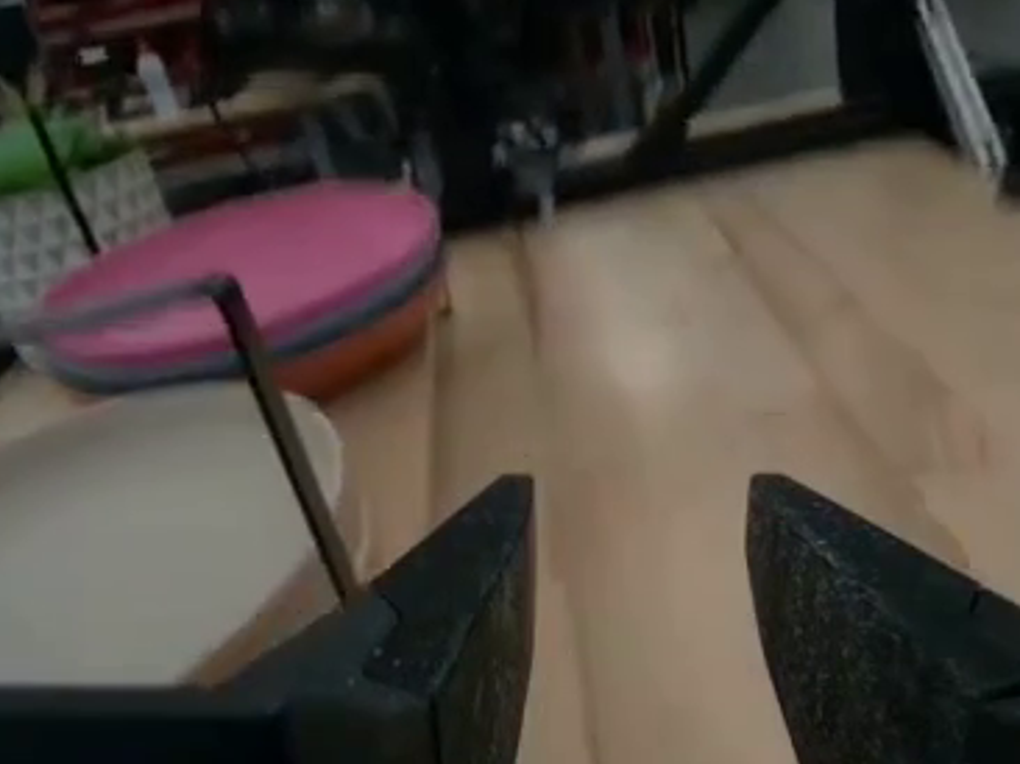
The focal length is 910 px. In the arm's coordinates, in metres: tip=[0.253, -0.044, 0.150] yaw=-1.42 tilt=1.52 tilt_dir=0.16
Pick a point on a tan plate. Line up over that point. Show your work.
Tan plate: pixel (82, 564)
Going straight down, the gripper lands: below the image
Error right in the image ≈ -0.201 m
Error up in the image ≈ 0.167 m
Image right, in the arm's axes = (cos(yaw), sin(yaw)) = (cos(-1.42), sin(-1.42)) = (0.150, -0.989)
Image up, in the arm's axes = (-sin(yaw), cos(yaw)) = (0.989, 0.150)
Move = error right · image right + error up · image up = -0.201 · (0.150, -0.989) + 0.167 · (0.989, 0.150) = (0.135, 0.224) m
New position = tip + move = (0.253, -0.044) + (0.135, 0.224) = (0.388, 0.180) m
Length of the move = √(0.135² + 0.224²) = 0.262 m
Lined up before moving (within 0.02 m)? 0.262 ≥ 0.02, so no
